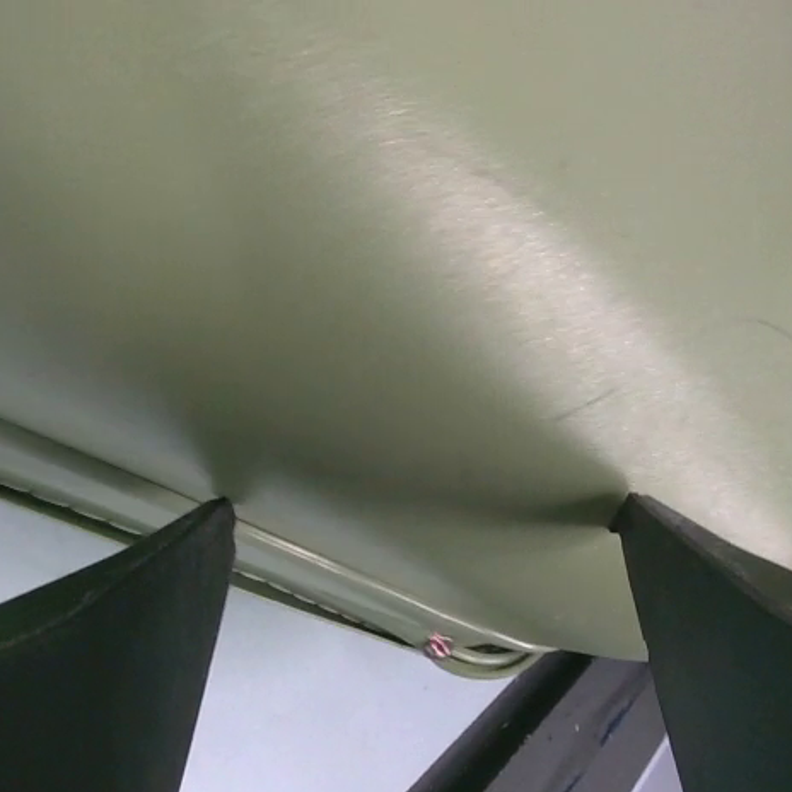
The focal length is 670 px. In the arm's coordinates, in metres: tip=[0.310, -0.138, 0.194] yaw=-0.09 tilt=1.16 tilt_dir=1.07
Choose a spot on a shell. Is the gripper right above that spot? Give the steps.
Shell: pixel (398, 256)
Going straight down, the gripper lands at: (433, 489)
Error right in the picture ~ -0.025 m
Error up in the picture ~ 0.043 m
Picture right, in the arm's axes = (cos(yaw), sin(yaw)) = (cos(-0.09), sin(-0.09)) = (0.996, -0.090)
Picture up, in the arm's axes = (-sin(yaw), cos(yaw)) = (0.090, 0.996)
Move = error right * picture right + error up * picture up = -0.025 * (0.996, -0.090) + 0.043 * (0.090, 0.996) = (-0.021, 0.045) m
Goal = tip + move = (0.310, -0.138) + (-0.021, 0.045) = (0.289, -0.093) m
Length of the move = sqrt((-0.021)**2 + 0.045**2) = 0.050 m
Lined up (within 0.02 m)? 0.050 >= 0.02, so no
